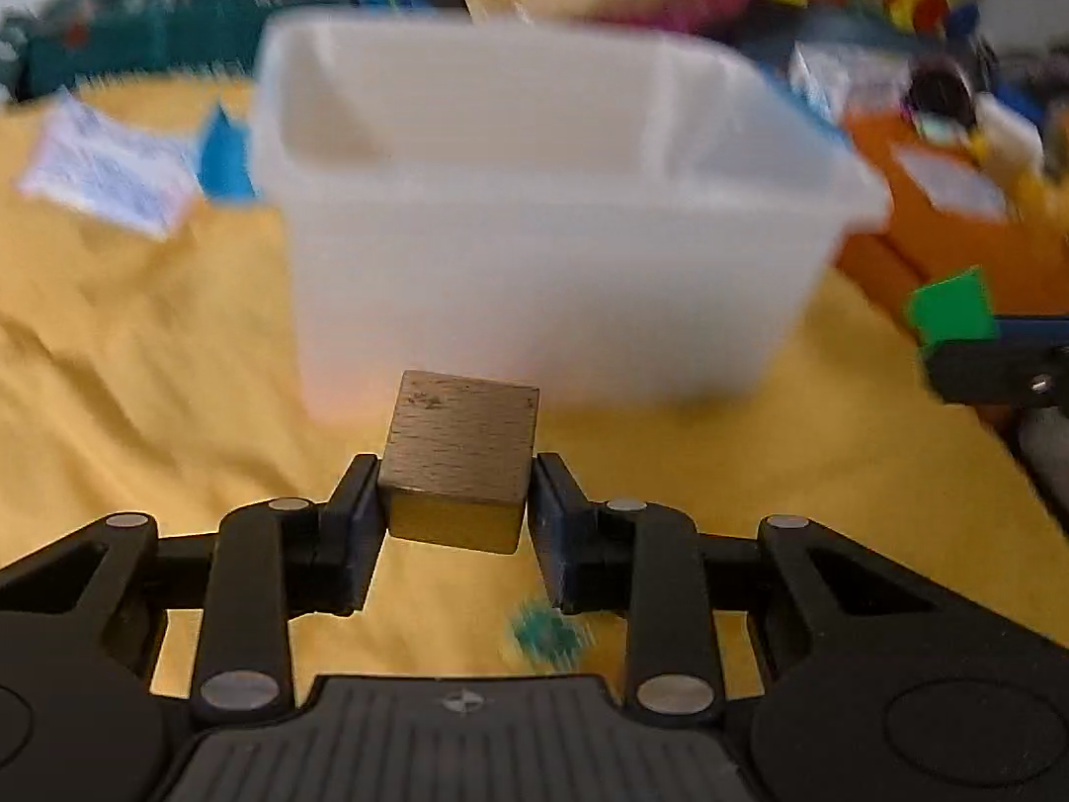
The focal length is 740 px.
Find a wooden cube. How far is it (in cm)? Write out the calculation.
Location: (458, 462)
Endpoints: (444, 546), (468, 378)
Size in the image = sqrt((468 - 444)^2 + (546 - 378)^2) = 170 px
Actual size ≈ 3.5 cm
Depth = focal length * actual size / size in the image = 740 * 3.5 / 170 = 15.2 cm
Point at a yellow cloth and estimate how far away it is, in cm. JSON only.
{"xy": [60, 396], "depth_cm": 29.8}
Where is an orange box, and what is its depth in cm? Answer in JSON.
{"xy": [980, 237], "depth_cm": 37.9}
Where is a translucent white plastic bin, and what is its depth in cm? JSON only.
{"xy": [555, 218], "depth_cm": 26.5}
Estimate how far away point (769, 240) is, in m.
0.293
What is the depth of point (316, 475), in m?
0.306
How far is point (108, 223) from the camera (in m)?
0.404
